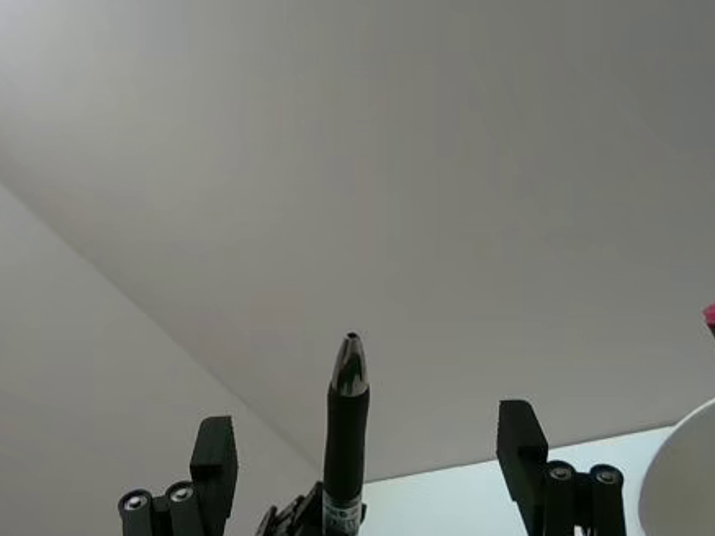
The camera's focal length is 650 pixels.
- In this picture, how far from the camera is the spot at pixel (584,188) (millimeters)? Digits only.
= 392
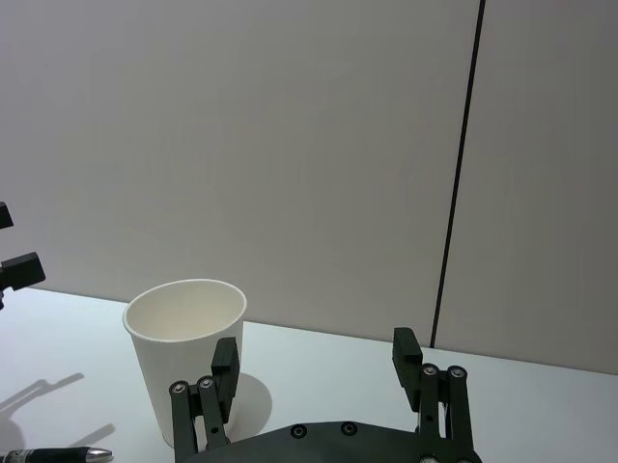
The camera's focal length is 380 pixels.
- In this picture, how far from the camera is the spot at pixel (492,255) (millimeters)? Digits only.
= 379
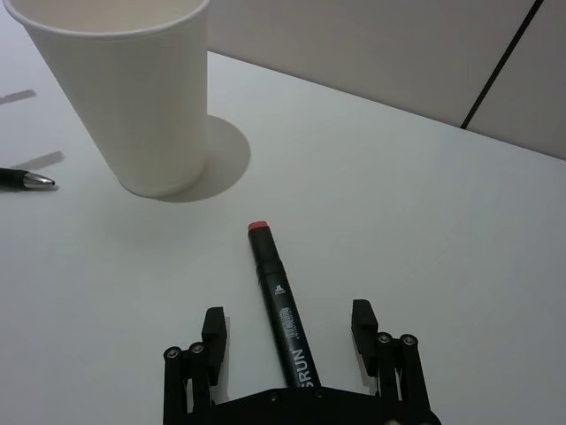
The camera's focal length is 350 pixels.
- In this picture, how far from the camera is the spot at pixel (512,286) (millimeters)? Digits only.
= 216
